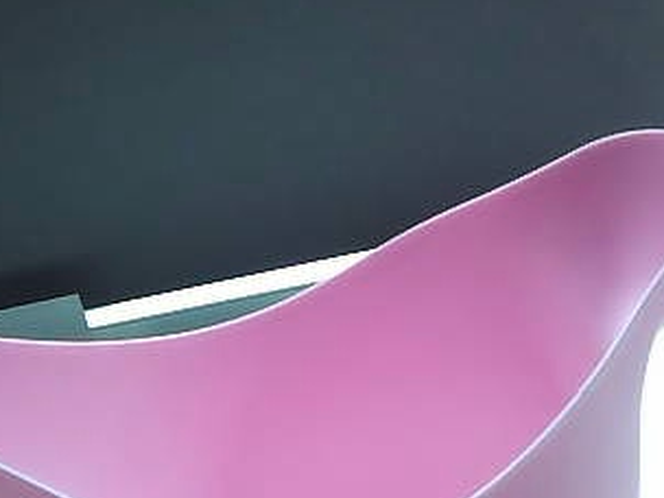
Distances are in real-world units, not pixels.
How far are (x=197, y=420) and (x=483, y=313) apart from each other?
9.2 cm

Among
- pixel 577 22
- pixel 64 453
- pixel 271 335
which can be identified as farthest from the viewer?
pixel 577 22

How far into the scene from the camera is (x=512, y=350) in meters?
0.304

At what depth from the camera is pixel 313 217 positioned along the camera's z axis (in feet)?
2.273

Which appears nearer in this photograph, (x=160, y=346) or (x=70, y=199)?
(x=160, y=346)

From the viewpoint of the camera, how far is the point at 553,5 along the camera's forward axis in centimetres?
62.2

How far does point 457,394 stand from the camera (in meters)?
0.309

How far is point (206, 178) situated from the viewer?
68.0 centimetres

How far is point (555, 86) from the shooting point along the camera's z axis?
646mm

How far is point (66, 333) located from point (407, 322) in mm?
482

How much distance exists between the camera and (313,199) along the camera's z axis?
2.252ft

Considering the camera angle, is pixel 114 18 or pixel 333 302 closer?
pixel 333 302

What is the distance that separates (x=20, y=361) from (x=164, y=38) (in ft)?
1.328

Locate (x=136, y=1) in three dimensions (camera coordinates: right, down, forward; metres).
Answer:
(-0.121, -0.153, 0.624)

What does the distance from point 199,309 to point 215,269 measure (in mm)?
40

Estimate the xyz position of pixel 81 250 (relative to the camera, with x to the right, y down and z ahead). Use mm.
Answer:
(-181, 0, 712)

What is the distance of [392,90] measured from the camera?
2.127 feet

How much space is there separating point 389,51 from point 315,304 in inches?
14.01

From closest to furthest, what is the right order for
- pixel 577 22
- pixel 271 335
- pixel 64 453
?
1. pixel 64 453
2. pixel 271 335
3. pixel 577 22

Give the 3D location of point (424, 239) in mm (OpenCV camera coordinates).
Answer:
(28, -3, 307)

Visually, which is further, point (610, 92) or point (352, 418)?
point (610, 92)

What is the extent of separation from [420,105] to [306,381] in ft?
1.218

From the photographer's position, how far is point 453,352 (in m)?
0.310
